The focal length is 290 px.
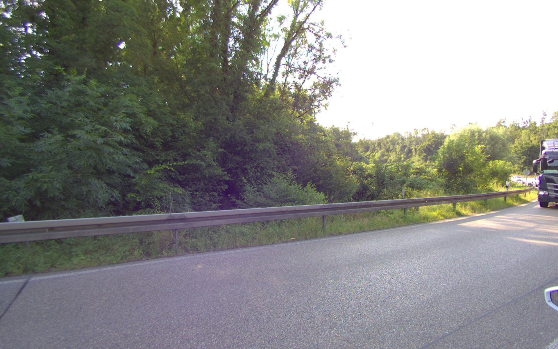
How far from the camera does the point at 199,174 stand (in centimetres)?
1172

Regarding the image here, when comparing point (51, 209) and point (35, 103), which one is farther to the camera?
point (35, 103)

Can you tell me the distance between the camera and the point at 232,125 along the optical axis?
14132mm

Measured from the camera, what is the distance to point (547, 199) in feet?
63.3

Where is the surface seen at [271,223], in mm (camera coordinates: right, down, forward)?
(-275, 1212, 7689)

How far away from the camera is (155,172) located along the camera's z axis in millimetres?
9185

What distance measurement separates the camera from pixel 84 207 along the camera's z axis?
21.7ft

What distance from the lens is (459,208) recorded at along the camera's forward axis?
13030mm

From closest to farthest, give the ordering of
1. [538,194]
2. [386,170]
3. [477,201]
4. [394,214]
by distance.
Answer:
1. [394,214]
2. [477,201]
3. [538,194]
4. [386,170]

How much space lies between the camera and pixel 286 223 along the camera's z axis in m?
7.51

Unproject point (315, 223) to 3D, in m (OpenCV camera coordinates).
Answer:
(0.96, 1.25, 7.93)

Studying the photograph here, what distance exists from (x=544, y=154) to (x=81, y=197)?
70.4 feet

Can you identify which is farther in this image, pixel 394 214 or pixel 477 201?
pixel 477 201

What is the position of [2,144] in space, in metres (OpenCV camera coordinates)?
(-5.13, -0.56, 5.27)

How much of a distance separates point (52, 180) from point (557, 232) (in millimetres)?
12252

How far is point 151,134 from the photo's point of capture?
12004mm

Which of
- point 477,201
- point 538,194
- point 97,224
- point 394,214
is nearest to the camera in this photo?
point 97,224

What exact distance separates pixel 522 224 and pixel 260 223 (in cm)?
840

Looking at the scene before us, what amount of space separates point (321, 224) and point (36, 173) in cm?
633

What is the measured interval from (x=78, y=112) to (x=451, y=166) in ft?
64.7

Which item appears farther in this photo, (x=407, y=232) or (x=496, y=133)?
(x=496, y=133)

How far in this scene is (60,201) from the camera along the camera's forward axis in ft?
18.0

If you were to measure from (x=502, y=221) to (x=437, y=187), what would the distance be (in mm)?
7404
